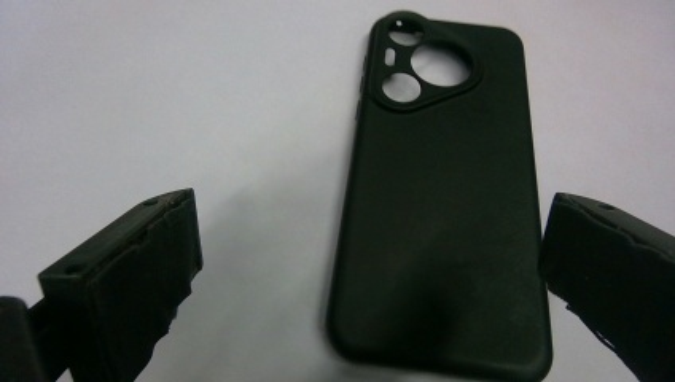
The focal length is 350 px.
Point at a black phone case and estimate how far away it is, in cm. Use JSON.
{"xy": [440, 303], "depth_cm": 12.2}
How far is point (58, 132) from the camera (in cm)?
16.3
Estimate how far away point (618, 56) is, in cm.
18.2
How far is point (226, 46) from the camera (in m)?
0.185
